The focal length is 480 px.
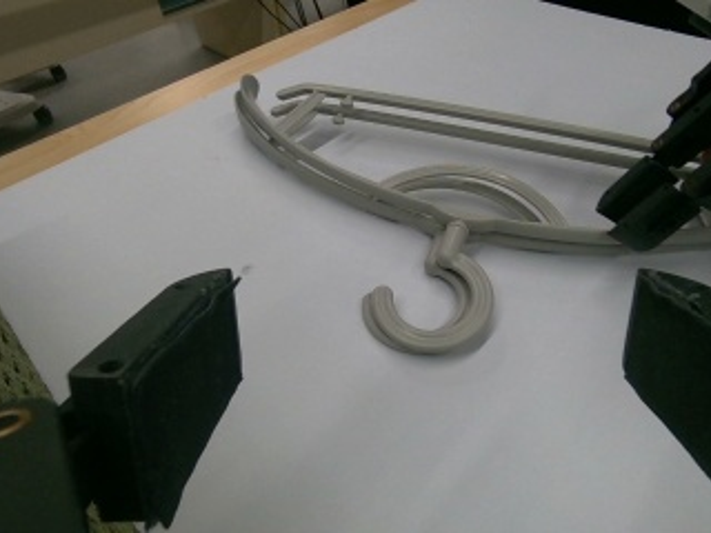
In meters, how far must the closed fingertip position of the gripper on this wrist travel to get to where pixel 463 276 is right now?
0.167

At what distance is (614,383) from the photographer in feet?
0.740

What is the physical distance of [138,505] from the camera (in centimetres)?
6.8

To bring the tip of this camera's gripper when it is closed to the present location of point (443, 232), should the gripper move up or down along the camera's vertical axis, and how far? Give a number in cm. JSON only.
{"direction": "up", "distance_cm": 2.9}

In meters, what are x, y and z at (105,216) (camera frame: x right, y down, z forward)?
(-0.174, -0.035, 0.347)

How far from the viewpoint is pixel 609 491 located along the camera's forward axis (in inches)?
7.61

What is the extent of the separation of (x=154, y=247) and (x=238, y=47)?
1.720m

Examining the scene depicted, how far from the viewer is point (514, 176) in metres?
0.340

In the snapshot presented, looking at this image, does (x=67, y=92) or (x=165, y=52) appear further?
(x=165, y=52)

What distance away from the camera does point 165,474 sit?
7.2 cm

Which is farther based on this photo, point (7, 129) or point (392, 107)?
point (7, 129)

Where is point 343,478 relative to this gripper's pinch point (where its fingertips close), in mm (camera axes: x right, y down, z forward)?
(-21, 84, 96)

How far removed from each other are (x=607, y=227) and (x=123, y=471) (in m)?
0.303

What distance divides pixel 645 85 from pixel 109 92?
1821 millimetres

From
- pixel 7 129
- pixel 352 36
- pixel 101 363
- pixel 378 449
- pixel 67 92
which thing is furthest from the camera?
pixel 67 92

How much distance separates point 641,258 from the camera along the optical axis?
276 millimetres

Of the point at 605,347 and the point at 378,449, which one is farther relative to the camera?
the point at 605,347

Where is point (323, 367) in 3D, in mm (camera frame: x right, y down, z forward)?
(-16, 52, 248)

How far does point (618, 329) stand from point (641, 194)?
0.076 meters

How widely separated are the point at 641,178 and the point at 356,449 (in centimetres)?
20.6

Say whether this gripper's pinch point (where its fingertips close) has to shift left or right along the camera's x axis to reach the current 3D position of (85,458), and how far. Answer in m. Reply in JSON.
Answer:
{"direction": "left", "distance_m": 0.052}

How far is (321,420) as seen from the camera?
0.228 m

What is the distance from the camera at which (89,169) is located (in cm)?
38.7

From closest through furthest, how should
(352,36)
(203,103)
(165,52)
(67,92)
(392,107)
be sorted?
(392,107) < (203,103) < (352,36) < (67,92) < (165,52)

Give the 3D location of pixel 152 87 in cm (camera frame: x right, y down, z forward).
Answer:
(-72.4, -64.2, 176.3)

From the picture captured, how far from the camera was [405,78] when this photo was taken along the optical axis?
453mm

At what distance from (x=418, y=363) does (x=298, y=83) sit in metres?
0.323
